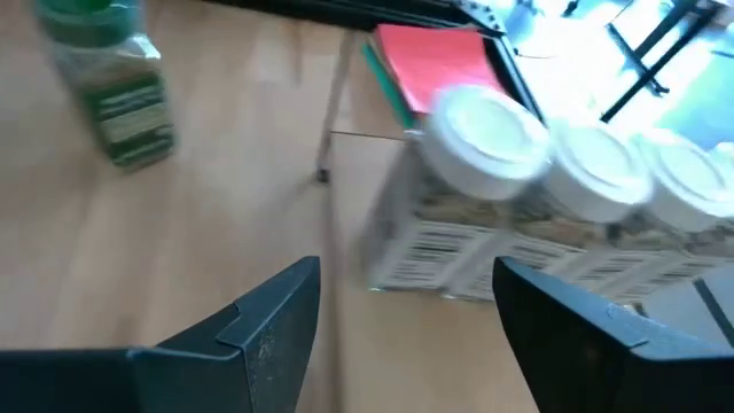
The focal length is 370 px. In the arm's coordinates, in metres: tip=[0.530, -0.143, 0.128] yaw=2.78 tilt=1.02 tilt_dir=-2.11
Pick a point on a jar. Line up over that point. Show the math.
Jar: at (106, 55)
Spot straight below the gripper: (345, 353)
Offset right in the image ≈ -0.138 m
Offset up in the image ≈ 0.119 m
Image right, in the arm's axes = (cos(yaw), sin(yaw)) = (cos(2.78), sin(2.78)) = (-0.935, 0.354)
Image up, in the arm's axes = (-sin(yaw), cos(yaw)) = (-0.354, -0.935)
Move = offset right × image right + offset up × image up = -0.138 × (-0.935, 0.354) + 0.119 × (-0.354, -0.935) = (0.087, -0.160) m
New position = tip + move = (0.530, -0.143) + (0.087, -0.160) = (0.617, -0.303) m
Length of the move = √(0.087² + (-0.160)²) = 0.182 m
Lined up before moving (within 0.02 m)? 0.182 ≥ 0.02, so no
